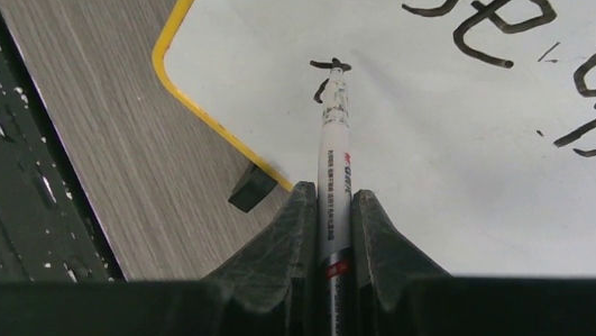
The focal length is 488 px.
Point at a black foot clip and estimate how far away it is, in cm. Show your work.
Location: (250, 186)
Edges: (236, 208), (264, 172)
Size in pixels = sqrt((264 - 236)^2 + (208 - 172)^2) = 46 px
True size ≈ 2.5 cm
Depth = focal length * true size / size in pixels = 488 * 2.5 / 46 = 26.5 cm
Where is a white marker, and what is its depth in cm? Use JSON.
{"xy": [335, 157], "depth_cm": 14.4}
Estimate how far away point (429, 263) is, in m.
0.089
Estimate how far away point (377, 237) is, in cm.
10.3
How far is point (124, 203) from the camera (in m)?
0.273
